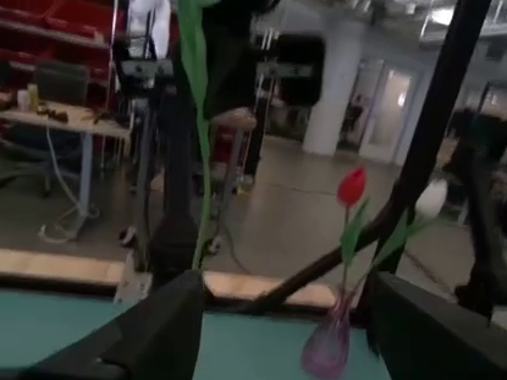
### Relative to the leaf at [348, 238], is steering to the right a move away from or toward it?
toward

### Would the leaf survive a crop that discards everything to the right of the gripper?
no

